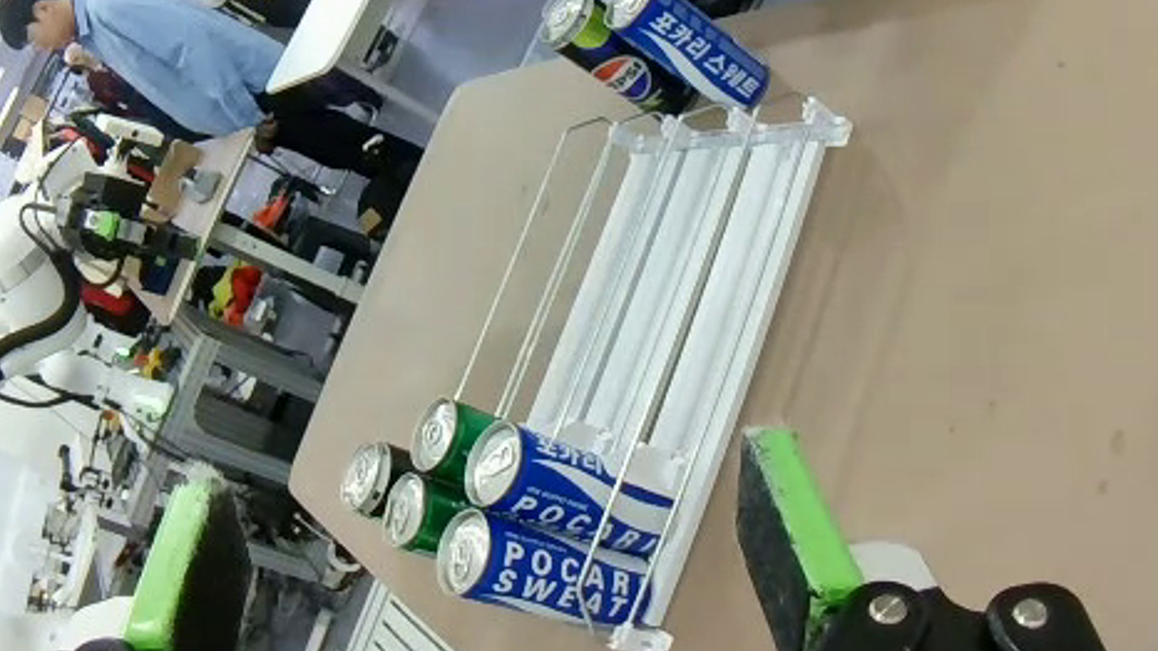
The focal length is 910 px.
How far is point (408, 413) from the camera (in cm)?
92.8
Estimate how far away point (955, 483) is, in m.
0.426
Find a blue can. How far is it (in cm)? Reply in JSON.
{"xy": [654, 18], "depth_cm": 64.1}
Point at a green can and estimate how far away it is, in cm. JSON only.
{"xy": [421, 505], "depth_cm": 55.6}
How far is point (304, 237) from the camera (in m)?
3.238
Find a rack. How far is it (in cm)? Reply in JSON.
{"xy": [664, 279], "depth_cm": 68.0}
